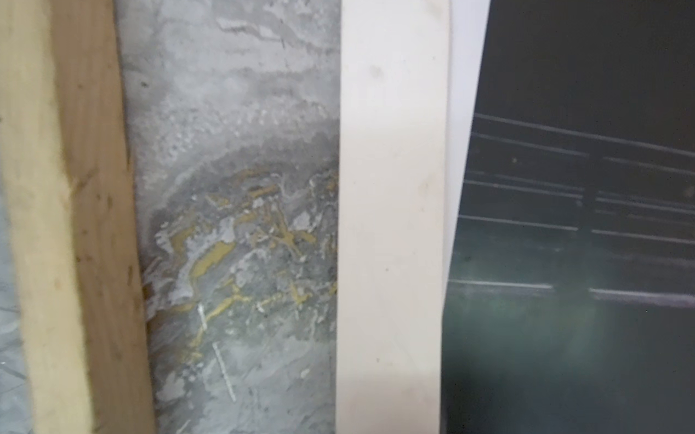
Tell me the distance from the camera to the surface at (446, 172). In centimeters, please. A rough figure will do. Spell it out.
nine centimetres
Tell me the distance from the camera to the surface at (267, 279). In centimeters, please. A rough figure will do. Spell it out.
ten centimetres
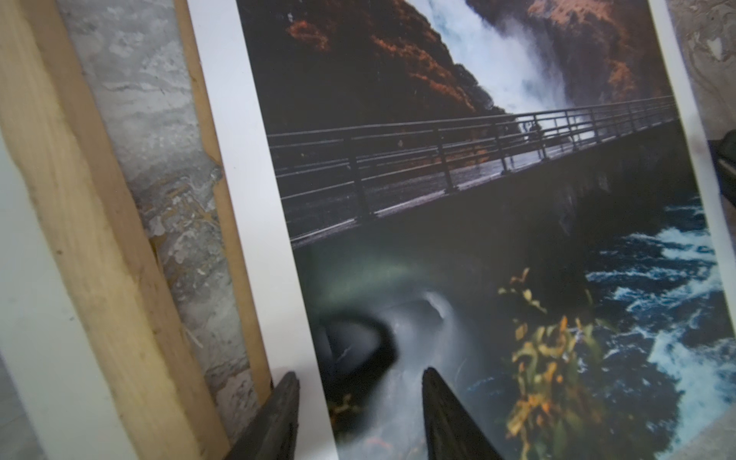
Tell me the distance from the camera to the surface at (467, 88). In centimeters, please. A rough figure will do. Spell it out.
fourteen centimetres
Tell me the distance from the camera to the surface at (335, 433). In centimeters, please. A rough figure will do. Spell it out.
eleven centimetres
